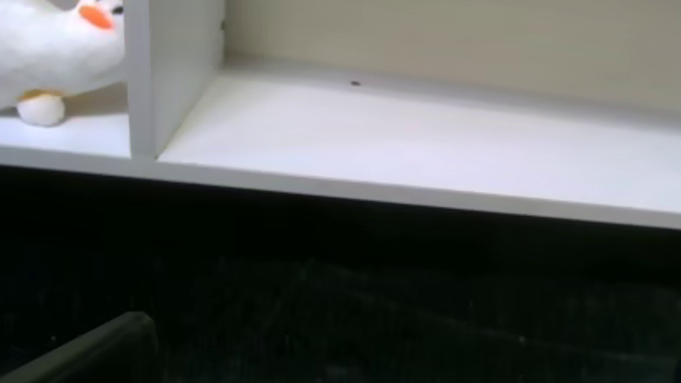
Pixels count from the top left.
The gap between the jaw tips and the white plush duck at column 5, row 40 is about 29cm.
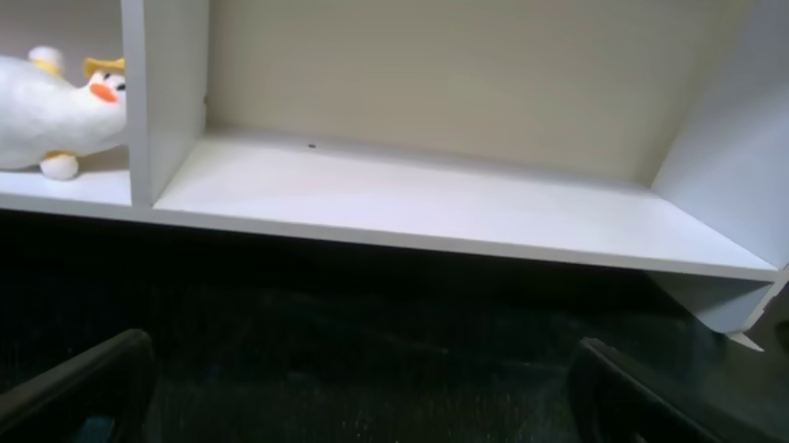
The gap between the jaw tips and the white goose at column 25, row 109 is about 29cm.
